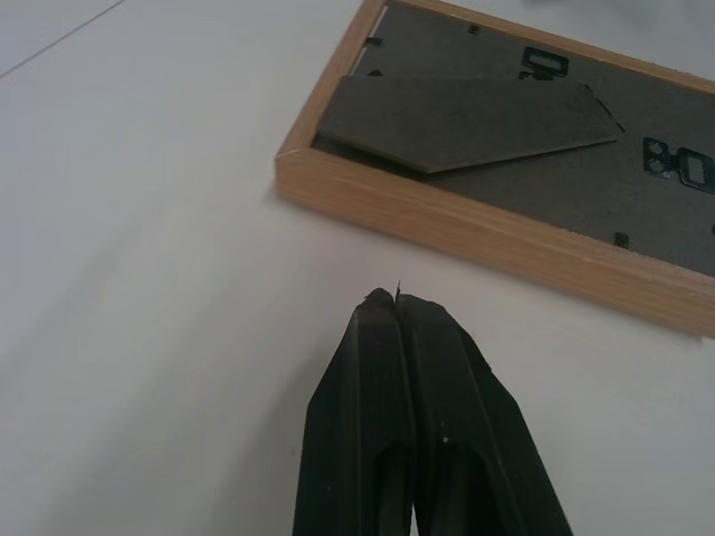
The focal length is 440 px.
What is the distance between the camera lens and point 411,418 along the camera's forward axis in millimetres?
61

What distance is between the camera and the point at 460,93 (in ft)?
0.57

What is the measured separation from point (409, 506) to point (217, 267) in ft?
0.38

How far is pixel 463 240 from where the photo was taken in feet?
0.51

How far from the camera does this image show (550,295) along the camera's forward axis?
0.17 meters

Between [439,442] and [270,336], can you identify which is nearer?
[439,442]

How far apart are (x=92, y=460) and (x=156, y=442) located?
0.059 ft

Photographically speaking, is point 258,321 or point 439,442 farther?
point 258,321

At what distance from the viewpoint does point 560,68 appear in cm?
19.8

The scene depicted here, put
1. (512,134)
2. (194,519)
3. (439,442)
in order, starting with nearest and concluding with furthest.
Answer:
(439,442) < (194,519) < (512,134)

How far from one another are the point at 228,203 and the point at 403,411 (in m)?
0.13

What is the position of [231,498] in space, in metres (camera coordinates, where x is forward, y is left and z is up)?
(0.123, 0.036, -0.065)

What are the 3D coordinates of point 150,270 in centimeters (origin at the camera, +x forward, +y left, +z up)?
(15.3, 7.3, 0.0)

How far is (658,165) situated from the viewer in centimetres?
17.2

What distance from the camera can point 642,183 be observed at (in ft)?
0.55

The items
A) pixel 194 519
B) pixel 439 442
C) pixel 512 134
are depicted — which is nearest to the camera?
pixel 439 442

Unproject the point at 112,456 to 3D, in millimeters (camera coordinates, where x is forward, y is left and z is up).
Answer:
(125, 71, -54)

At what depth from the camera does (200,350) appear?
0.467 feet

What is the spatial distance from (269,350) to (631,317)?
13.8cm

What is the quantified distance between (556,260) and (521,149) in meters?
0.04

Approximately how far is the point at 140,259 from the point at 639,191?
0.18m

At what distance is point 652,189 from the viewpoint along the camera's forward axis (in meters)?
0.17

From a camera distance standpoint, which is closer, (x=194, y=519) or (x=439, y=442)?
(x=439, y=442)
